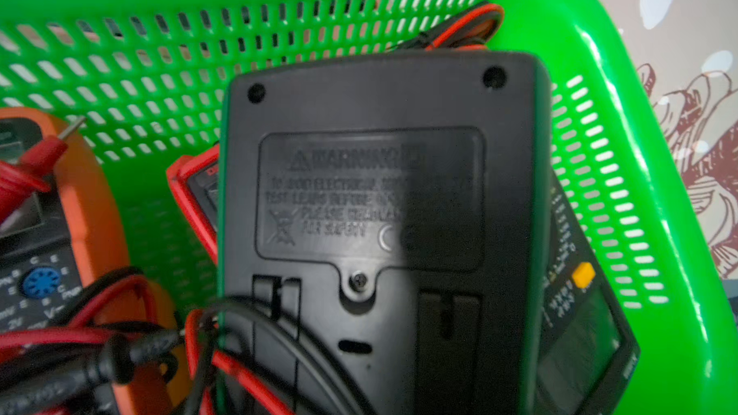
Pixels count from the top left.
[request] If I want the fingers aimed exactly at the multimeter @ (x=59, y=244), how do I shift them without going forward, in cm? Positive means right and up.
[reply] [-9.5, 4.3]
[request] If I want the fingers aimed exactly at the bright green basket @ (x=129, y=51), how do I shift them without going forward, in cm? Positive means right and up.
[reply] [-8.3, 9.4]
